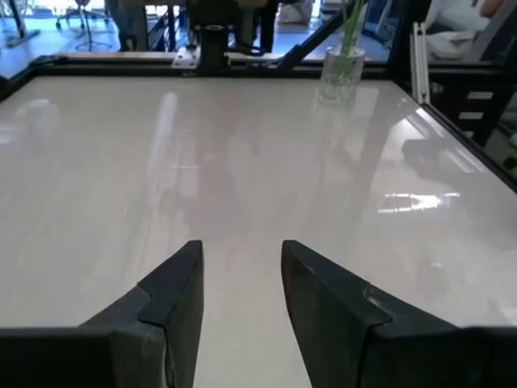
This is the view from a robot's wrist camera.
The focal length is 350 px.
What's the grasp width for the vase?
Answer:
Around 6.3 centimeters, I'd say.
I'd like the distance from the camera to the vase.
Answer:
Roughly 56.8 centimeters from the viewpoint.
